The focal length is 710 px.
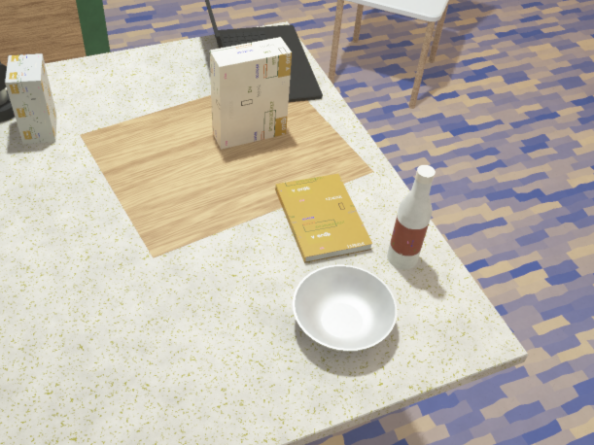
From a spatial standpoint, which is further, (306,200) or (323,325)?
(306,200)

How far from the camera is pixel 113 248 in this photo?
134.2 cm

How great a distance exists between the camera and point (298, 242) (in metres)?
1.36

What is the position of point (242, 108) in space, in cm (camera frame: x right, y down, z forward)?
(-11.4, -24.0, 148.9)

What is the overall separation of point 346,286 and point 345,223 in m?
0.15

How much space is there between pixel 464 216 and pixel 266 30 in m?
1.20

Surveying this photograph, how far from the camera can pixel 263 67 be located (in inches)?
56.51

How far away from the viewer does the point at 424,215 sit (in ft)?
4.10

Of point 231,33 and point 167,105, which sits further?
point 231,33

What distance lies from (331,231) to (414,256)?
16.8cm

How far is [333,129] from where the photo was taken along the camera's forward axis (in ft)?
5.31

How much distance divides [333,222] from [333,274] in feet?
0.47

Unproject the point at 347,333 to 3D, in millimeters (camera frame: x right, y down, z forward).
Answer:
(89, 196, 1241)

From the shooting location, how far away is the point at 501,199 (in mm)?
2765

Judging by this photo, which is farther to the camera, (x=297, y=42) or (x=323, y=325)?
(x=297, y=42)

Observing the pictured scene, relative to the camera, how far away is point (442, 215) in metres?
2.69

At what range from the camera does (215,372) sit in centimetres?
117.6
